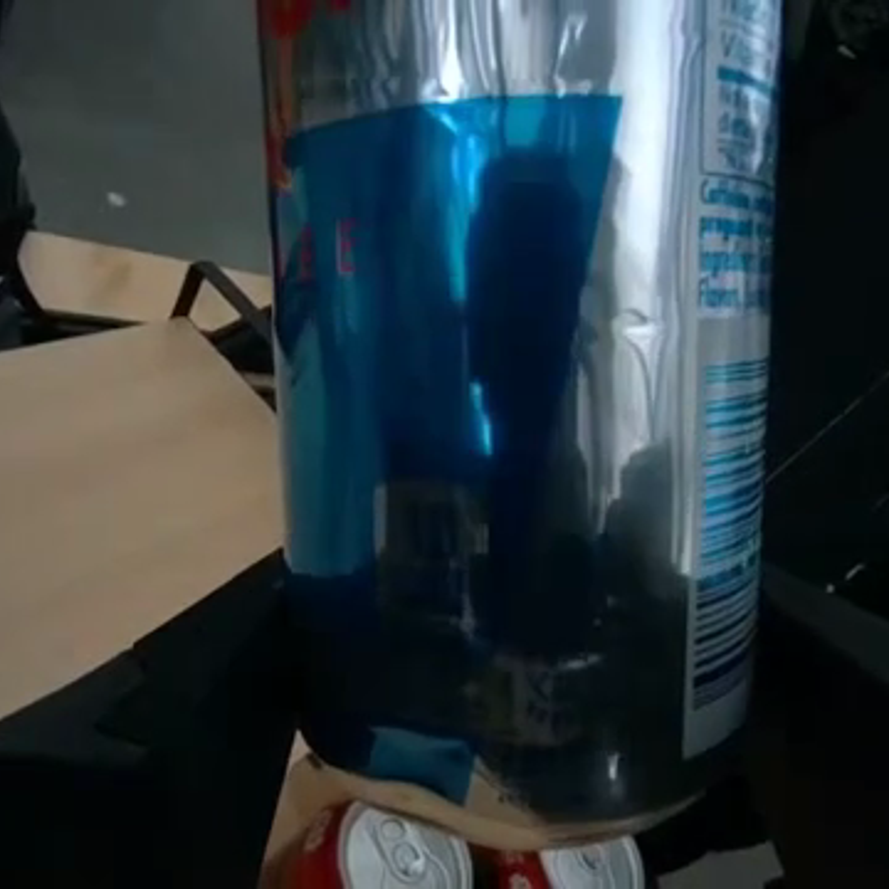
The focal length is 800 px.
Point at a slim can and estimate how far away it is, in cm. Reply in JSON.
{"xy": [519, 146], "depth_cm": 6.8}
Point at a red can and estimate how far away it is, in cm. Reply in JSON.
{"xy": [371, 848], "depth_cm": 28.2}
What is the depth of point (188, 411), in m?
0.351
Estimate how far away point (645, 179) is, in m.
0.069
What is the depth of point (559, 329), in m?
0.070
